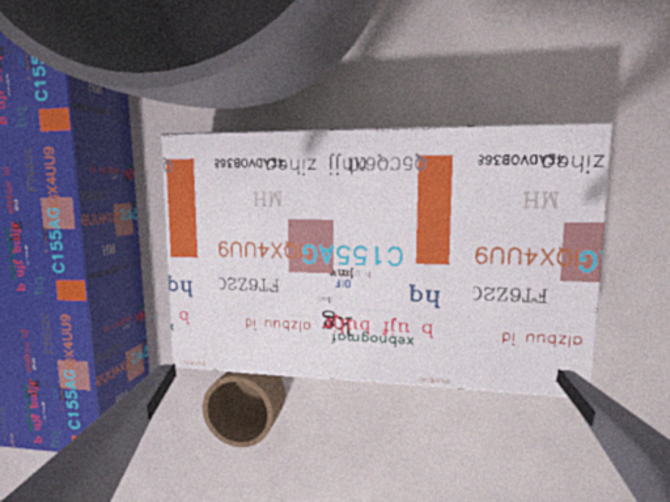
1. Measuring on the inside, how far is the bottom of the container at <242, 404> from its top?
2.3 cm
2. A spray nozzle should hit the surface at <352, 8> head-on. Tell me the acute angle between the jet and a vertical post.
86 degrees
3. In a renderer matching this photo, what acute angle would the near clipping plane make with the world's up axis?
77 degrees
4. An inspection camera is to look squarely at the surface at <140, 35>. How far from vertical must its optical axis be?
74 degrees
